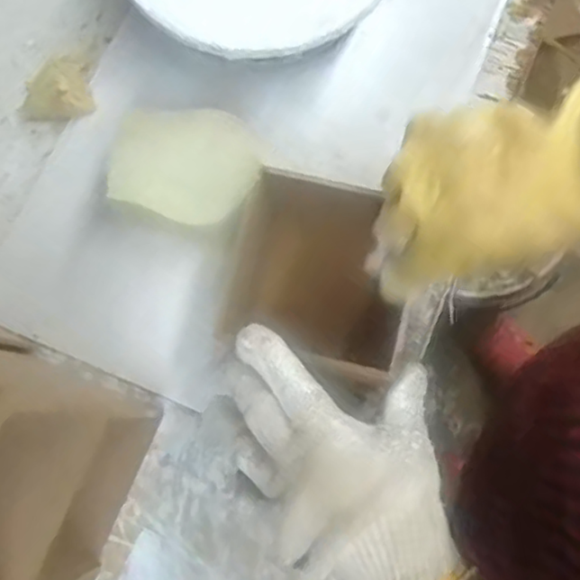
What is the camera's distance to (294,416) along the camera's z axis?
36.5 centimetres

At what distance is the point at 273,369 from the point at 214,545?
0.599 feet

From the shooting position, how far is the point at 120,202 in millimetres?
477

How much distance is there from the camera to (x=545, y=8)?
0.539 metres

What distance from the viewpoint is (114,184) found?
0.476 meters

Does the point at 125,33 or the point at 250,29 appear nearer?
the point at 250,29

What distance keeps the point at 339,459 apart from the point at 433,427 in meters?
0.835

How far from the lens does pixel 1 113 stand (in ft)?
1.879

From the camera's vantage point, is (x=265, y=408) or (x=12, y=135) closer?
(x=265, y=408)

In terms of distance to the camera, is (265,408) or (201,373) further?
(201,373)

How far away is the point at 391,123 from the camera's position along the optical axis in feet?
1.679

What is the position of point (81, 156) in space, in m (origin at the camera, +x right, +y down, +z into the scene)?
(-0.169, -0.111, 0.552)

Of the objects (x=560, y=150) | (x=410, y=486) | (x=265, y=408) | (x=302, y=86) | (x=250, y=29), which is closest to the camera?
(x=560, y=150)

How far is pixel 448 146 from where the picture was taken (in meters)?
0.325

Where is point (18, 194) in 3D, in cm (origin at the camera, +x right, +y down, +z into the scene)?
(-22.1, -8.0, 55.9)

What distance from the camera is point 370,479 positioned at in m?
0.341

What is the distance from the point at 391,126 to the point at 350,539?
312 mm

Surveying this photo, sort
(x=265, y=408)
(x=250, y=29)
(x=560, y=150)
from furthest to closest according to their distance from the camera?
(x=250, y=29)
(x=265, y=408)
(x=560, y=150)

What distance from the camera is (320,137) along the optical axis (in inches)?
20.53

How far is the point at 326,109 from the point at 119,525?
348 millimetres

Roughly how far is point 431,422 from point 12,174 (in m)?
0.815

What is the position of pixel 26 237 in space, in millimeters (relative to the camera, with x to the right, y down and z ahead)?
(-205, -43, 536)

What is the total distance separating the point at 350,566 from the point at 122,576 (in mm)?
223
